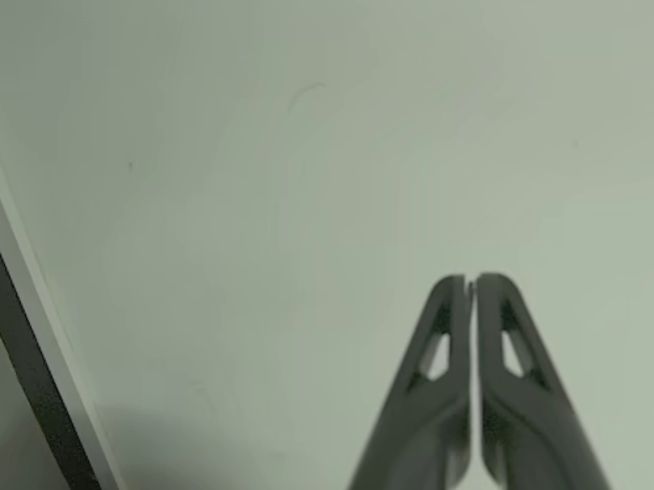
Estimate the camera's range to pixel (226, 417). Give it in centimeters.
About 81.4 cm.

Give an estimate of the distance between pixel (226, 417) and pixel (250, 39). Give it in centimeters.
About 45.9 cm.

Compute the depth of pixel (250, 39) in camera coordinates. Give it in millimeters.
About 571 mm.

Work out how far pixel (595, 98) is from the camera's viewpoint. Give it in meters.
About 0.537 m.

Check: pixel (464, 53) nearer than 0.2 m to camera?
No.

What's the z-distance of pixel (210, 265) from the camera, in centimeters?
About 70.1 cm.

